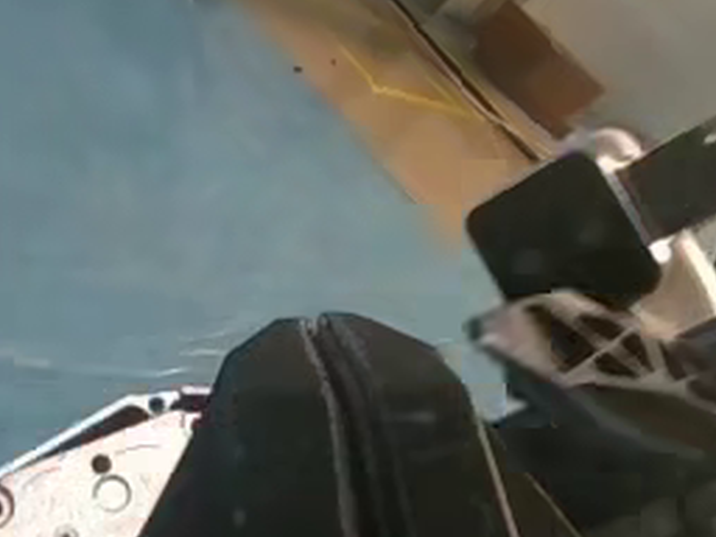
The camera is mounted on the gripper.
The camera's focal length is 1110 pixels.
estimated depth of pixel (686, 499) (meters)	0.224
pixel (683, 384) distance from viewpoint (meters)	0.226
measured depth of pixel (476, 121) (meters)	0.919
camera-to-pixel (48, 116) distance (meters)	0.388
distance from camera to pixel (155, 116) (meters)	0.457
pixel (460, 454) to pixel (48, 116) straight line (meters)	0.342
